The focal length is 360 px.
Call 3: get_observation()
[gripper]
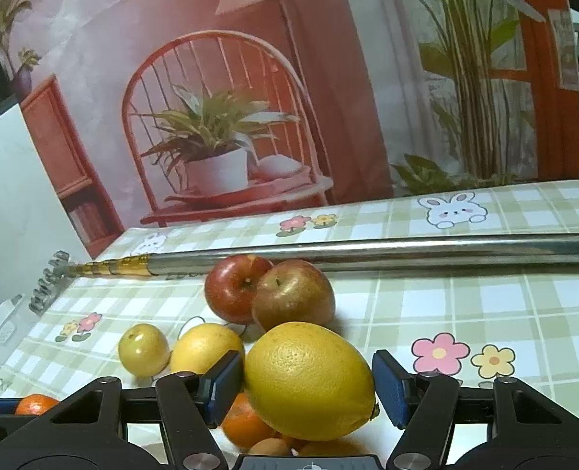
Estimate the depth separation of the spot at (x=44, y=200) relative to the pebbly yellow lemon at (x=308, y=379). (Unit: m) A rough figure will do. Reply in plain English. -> Looks like 1.05 meters.
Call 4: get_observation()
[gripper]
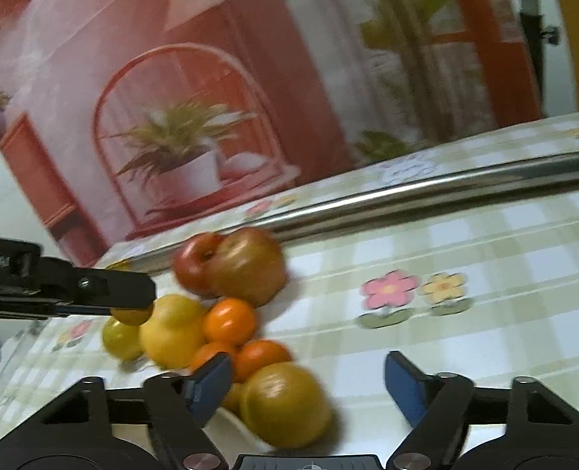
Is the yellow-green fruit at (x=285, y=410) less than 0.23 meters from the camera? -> yes
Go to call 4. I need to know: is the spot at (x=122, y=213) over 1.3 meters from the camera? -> no
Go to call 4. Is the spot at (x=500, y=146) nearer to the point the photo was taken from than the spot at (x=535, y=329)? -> no
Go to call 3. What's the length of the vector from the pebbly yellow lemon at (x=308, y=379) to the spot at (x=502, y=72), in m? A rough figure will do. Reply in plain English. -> I get 0.59 meters.
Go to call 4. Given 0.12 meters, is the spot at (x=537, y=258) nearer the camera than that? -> no
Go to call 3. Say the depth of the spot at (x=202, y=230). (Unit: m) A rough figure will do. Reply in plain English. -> That's 0.54 meters.
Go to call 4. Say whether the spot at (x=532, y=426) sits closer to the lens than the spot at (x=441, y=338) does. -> yes
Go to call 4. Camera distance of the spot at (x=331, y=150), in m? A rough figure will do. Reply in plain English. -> Around 0.67 meters.
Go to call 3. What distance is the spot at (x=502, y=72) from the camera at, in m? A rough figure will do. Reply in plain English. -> Somewhere near 0.48 meters.
